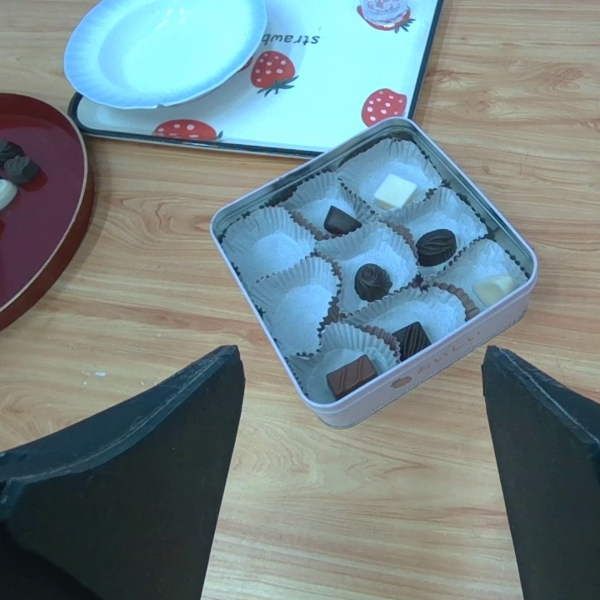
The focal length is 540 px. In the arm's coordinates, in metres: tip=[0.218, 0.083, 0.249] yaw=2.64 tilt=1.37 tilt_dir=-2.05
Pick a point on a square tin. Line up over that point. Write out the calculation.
Square tin: at (376, 269)
Going straight down, the gripper lands at: (406, 488)
Offset right in the picture ~ -0.015 m
Offset up in the picture ~ 0.155 m
Picture right, in the arm's axes = (cos(yaw), sin(yaw)) = (cos(2.64), sin(2.64)) = (-0.877, 0.481)
Picture up, in the arm's axes = (-sin(yaw), cos(yaw)) = (-0.481, -0.877)
Move = offset right * picture right + offset up * picture up = -0.015 * (-0.877, 0.481) + 0.155 * (-0.481, -0.877) = (-0.061, -0.143) m
Target = tip + move = (0.218, 0.083) + (-0.061, -0.143) = (0.157, -0.060) m
Length of the move = sqrt((-0.061)**2 + (-0.143)**2) = 0.155 m
Already lined up (within 0.02 m)? 0.155 >= 0.02, so no
